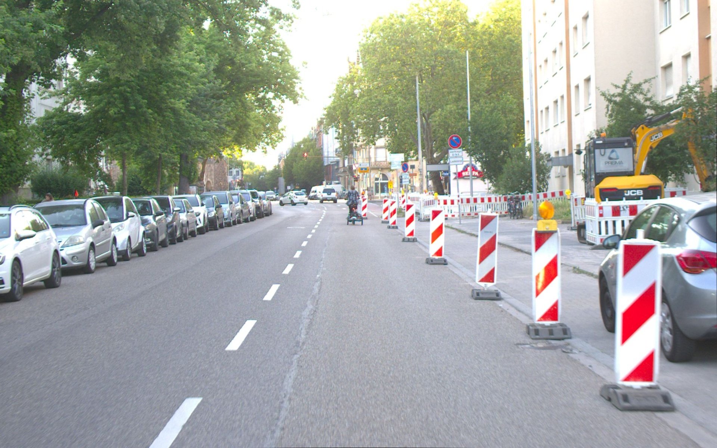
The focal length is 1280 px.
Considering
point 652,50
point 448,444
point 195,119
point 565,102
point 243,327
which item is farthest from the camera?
point 565,102

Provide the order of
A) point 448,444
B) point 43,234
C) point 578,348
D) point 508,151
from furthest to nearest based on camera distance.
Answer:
point 508,151 → point 43,234 → point 578,348 → point 448,444

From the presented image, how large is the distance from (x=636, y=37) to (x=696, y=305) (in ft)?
143

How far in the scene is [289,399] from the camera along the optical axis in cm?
981

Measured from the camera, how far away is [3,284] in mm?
17495

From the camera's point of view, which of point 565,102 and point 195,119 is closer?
point 195,119

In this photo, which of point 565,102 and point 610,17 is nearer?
point 610,17

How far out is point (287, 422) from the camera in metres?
8.71

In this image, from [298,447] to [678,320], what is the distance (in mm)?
4836

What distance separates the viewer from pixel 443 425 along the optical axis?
339 inches

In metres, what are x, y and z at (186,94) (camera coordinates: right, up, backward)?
(-7.43, 5.46, -56.16)

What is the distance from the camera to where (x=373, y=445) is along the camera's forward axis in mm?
7883

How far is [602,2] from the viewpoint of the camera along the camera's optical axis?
54.1 m

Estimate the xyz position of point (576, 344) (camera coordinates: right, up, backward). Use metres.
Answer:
(2.30, -1.29, -13.35)

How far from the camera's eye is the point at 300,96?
78.6 meters

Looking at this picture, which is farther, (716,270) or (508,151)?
(508,151)

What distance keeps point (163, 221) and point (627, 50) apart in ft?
85.0

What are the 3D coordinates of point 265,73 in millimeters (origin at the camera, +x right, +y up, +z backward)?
(-5607, 8961, -79033)

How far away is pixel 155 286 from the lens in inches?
796

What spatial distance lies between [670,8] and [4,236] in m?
38.5

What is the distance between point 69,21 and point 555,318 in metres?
25.5

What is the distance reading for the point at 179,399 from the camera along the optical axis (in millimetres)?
9590

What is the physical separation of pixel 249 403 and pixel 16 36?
2705 cm
